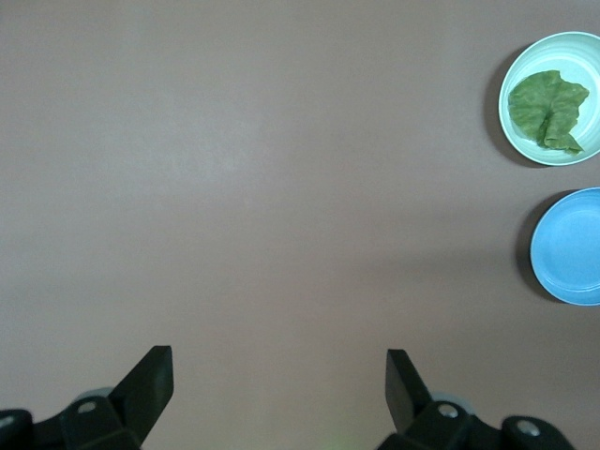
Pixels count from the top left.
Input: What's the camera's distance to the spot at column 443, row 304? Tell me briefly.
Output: Looks like 0.631 m.
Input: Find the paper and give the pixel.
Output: The camera can't see the paper from here.
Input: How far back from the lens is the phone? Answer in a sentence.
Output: I don't see the phone anywhere in the frame.
